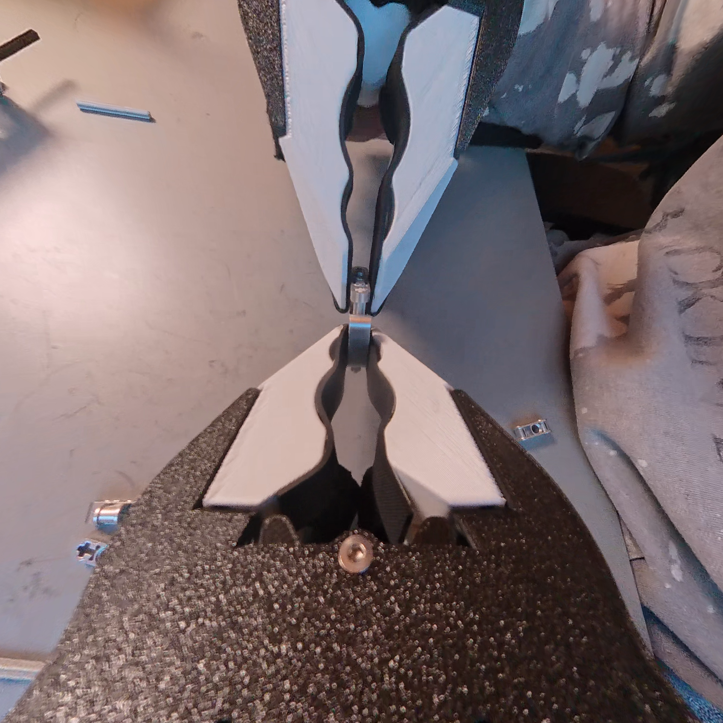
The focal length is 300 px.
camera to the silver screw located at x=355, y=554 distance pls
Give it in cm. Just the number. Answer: 5.2
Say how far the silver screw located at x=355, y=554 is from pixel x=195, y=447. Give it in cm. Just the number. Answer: 4.8
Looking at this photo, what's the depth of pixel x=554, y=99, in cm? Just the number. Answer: 23.8
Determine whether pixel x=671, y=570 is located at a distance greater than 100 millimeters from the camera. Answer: Yes.
